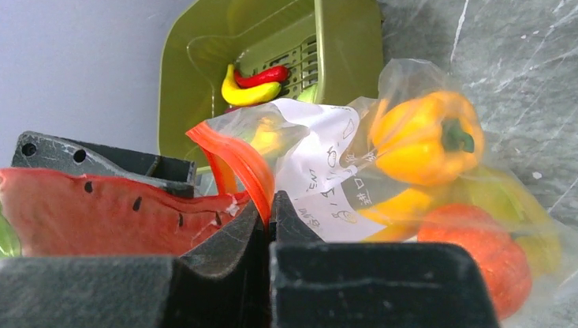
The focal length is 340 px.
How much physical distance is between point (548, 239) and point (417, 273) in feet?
1.217

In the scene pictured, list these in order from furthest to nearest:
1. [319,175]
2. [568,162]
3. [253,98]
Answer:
1. [253,98]
2. [568,162]
3. [319,175]

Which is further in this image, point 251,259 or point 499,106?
point 499,106

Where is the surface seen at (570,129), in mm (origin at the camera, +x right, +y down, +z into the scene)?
(268, -33, 324)

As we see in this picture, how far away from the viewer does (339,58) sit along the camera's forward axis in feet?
1.168

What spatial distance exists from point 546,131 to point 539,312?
175 millimetres

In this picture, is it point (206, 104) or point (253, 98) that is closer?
point (253, 98)

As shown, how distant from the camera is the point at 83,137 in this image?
64.2cm

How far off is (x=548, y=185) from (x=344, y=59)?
23.7cm

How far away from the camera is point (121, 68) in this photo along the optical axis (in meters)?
0.653

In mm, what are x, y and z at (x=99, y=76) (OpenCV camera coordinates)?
(-357, -165, 631)

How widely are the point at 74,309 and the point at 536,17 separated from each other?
452mm

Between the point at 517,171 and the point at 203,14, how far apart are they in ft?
1.660

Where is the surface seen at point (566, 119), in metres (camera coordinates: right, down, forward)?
(0.267, -0.043, 0.327)

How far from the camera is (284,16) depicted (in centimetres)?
56.2

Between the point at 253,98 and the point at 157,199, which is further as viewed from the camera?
the point at 253,98

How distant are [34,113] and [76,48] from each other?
0.442 ft

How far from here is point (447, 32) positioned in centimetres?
41.3

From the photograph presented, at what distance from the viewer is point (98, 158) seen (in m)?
0.184

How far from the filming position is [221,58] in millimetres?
669

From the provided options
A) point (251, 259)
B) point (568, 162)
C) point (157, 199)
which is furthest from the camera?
point (568, 162)

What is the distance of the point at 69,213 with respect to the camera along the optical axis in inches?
4.61

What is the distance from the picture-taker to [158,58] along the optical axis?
693mm
